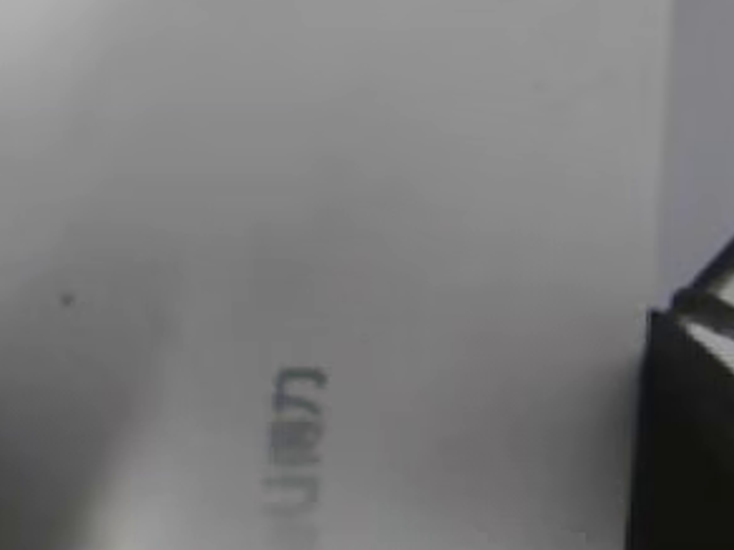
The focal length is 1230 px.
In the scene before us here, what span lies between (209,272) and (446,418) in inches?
0.97

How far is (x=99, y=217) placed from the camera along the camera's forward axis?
0.341 ft

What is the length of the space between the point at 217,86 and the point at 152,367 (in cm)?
2.5

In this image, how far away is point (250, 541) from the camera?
114 millimetres

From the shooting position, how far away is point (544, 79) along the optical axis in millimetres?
104

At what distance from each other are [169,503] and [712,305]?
0.070 m

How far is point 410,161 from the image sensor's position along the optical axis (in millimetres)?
105

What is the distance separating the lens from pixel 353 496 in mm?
114

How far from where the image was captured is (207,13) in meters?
0.100

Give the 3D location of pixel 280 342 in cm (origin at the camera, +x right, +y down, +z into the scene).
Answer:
(-0.8, 0.6, 10.8)

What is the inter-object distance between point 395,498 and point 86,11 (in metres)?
0.051

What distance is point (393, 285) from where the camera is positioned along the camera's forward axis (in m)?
0.108

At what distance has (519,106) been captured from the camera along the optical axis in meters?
0.105

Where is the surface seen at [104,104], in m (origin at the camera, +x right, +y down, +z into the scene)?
(-0.022, -0.014, 0.101)

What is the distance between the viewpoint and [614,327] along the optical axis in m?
0.110

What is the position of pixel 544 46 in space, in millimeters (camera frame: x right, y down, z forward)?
(15, -19, 103)

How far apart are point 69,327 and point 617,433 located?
48 millimetres
